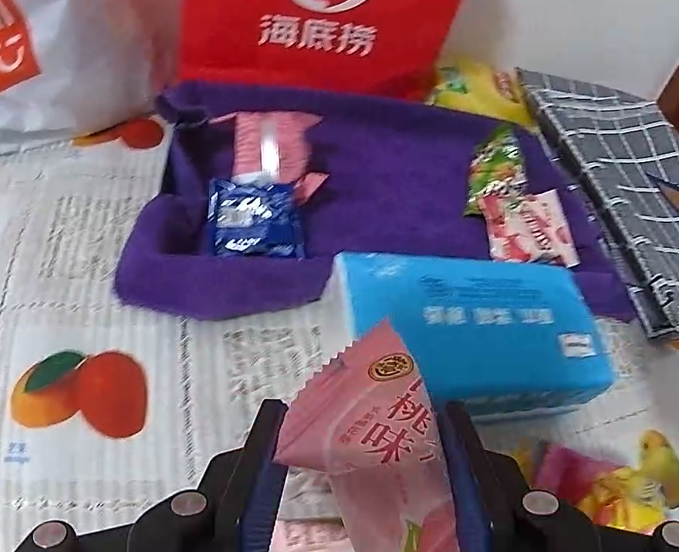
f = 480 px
Comparing the spot at 586,526 and the spot at 342,180, the smaller distance from the camera belongs to the spot at 586,526.
The camera sees the spot at 202,42 at a depth of 350 millimeters.
Looking through the camera, the spot at 52,174 is about 320 millimeters away.
The estimated depth of the spot at 505,368 from the camera is 223 millimeters.
The direct distance between the spot at 505,368 and the spot at 342,180 works out to 211 millimeters.
Of the spot at 257,543 and the spot at 319,484, the shallower in depth is the spot at 257,543.
